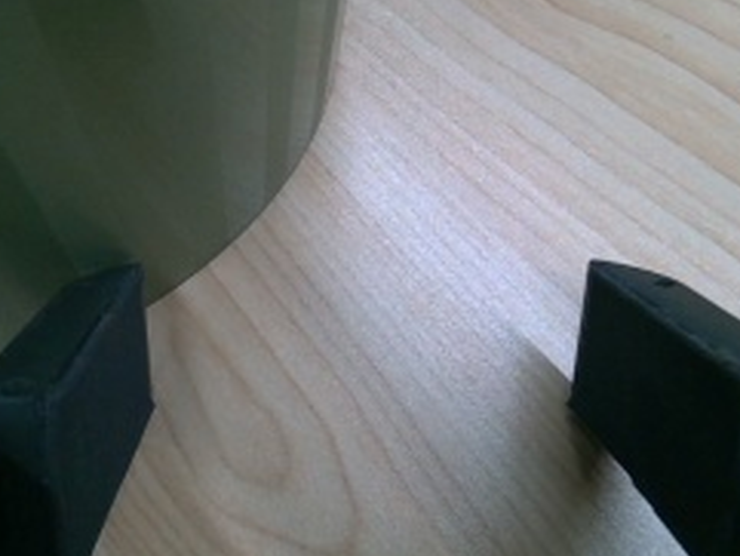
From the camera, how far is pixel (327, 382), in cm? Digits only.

10.6

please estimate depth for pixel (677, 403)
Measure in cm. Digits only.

7.4

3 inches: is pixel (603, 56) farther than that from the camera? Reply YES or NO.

YES

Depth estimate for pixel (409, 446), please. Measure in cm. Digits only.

10.3

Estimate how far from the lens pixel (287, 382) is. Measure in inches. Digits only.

4.2

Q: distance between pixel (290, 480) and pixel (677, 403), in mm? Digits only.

53

